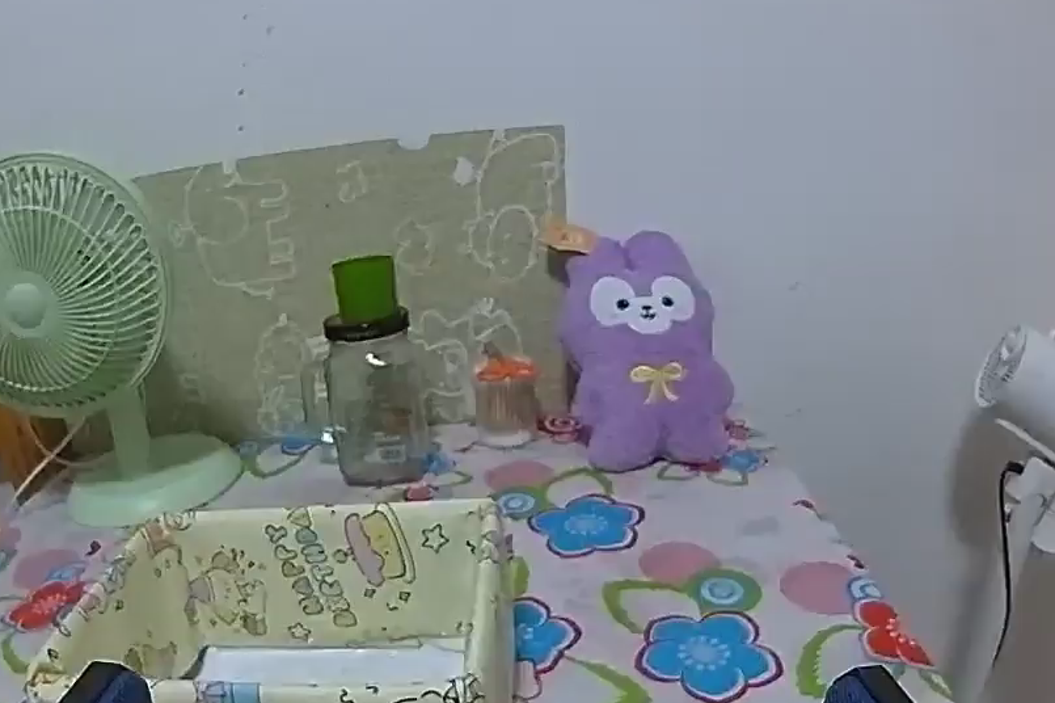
Input: Set the gripper width for the purple plush bunny at (633, 327): how wide is it? I need it in centimeters. Answer in JSON.
Output: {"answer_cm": 11.8}
Input: Say the depth of the pale yellow cartoon-print box at (393, 569). I need it in centimeters. Answer in JSON.
Output: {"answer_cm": 42.0}
Input: Length of the straight line joining the green desk fan at (50, 297) and the purple plush bunny at (633, 327)? I need it in centimeters. Answer in JSON.
Output: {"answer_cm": 46.2}
